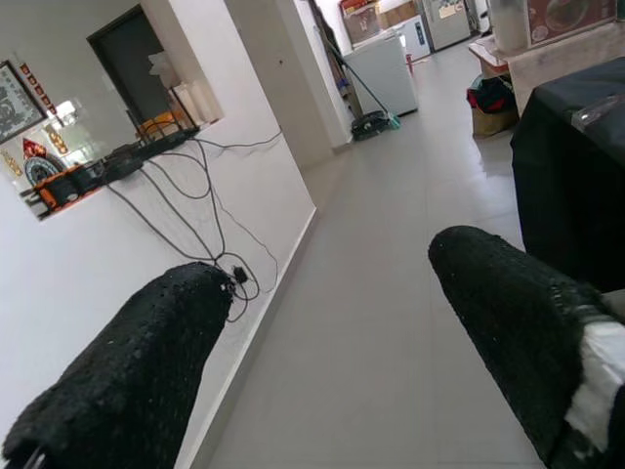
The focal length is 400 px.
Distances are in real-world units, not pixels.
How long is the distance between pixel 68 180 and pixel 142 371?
112.4cm

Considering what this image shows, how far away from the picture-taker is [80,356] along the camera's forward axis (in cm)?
6.6

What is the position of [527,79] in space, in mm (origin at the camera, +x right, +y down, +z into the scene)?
(552, -407, 1039)

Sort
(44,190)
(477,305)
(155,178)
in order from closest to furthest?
1. (477,305)
2. (44,190)
3. (155,178)

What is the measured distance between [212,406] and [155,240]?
57.6cm

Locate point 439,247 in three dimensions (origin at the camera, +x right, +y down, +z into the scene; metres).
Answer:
(0.031, 0.003, 0.101)

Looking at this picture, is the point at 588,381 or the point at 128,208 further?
the point at 128,208

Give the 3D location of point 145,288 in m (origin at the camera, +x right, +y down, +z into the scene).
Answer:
(-0.037, 0.012, 0.084)

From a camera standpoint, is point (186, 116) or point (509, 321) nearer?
point (509, 321)

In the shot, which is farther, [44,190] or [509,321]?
[44,190]

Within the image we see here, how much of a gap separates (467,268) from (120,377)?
0.07 meters

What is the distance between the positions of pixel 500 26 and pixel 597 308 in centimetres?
126.3

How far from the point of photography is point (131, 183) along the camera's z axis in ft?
3.82

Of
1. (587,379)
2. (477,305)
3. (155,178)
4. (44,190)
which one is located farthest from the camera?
(155,178)

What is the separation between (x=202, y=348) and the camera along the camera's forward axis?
0.09m

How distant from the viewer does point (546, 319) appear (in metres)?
0.07

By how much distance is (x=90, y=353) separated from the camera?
0.07 metres

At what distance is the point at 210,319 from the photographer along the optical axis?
9.1 cm

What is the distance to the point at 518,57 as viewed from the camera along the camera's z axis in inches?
40.61

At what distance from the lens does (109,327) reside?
7.2 centimetres

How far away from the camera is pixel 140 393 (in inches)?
2.48

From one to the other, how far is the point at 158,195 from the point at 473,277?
1292 mm

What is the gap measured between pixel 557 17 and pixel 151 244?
4.130 ft
